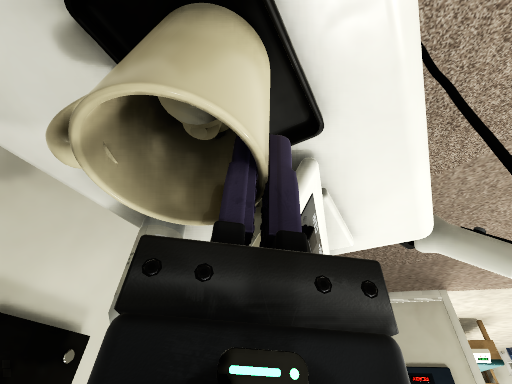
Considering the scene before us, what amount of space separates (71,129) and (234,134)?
99 mm

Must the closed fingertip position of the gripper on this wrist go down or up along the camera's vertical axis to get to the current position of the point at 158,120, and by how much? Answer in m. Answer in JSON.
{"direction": "up", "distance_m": 0.022}

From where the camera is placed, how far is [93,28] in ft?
0.483

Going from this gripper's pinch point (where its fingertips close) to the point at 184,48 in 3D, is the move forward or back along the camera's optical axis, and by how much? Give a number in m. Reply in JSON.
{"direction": "back", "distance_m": 0.032}

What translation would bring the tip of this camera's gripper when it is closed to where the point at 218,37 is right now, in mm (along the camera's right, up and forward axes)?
(-19, 44, -17)

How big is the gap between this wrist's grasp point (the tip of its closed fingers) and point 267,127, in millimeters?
14

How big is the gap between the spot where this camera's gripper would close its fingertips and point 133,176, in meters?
0.069

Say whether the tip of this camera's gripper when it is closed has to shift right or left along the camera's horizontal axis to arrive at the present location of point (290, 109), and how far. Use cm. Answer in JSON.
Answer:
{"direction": "right", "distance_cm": 2.4}

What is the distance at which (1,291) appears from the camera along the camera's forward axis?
16.69 inches

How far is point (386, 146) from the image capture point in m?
0.224

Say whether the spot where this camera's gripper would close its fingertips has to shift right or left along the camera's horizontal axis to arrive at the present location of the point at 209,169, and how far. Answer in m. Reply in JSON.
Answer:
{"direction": "left", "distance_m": 0.032}

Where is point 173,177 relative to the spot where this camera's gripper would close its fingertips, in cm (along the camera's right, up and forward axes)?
(-5.1, -1.5, 2.2)

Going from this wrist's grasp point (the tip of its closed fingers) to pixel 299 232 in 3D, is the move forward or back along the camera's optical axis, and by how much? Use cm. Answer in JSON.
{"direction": "back", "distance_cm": 4.1}

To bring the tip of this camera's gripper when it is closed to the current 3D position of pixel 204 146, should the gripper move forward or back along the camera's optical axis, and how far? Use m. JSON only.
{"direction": "forward", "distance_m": 0.044}

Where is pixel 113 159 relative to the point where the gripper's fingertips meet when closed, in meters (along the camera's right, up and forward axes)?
(-0.071, -0.008, -0.006)

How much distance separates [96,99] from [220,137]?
100mm

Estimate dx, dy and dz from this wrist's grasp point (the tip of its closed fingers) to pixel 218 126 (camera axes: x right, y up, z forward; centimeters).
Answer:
(-2.5, 1.6, 2.4)

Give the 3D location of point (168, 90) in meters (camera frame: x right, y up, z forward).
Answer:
(-0.027, 0.031, 0.078)

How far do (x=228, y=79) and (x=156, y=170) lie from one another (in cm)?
7.5

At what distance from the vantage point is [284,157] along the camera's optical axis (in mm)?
112
